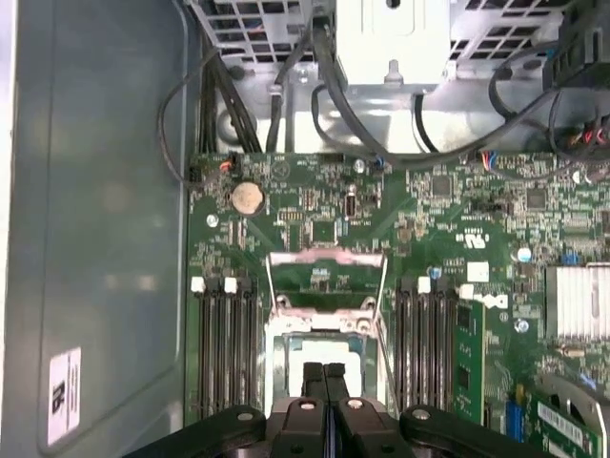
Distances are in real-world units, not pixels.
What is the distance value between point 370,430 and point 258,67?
235mm

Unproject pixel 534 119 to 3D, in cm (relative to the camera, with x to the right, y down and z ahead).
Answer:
(14.4, -7.0, 23.2)

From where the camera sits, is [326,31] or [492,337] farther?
[492,337]

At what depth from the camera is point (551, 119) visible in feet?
0.740

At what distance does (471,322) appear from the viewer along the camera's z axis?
0.209 meters

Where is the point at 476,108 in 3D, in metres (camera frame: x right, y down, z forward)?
(0.116, -0.083, 0.251)

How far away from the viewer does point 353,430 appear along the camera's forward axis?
0.098 meters

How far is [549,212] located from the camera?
232mm

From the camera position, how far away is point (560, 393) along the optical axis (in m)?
0.189

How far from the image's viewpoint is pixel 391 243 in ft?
0.781

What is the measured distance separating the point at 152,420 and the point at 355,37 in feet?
0.713

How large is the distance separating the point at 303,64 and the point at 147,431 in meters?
0.240

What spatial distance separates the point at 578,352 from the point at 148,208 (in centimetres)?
26.3

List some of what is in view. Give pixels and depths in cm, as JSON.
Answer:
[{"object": "cpu cover", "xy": [329, 256], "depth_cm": 23.9}]

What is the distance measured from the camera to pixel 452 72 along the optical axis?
253mm

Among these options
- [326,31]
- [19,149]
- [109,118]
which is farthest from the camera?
[326,31]

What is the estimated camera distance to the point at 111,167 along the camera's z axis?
6.32 inches

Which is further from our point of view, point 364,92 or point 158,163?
point 158,163
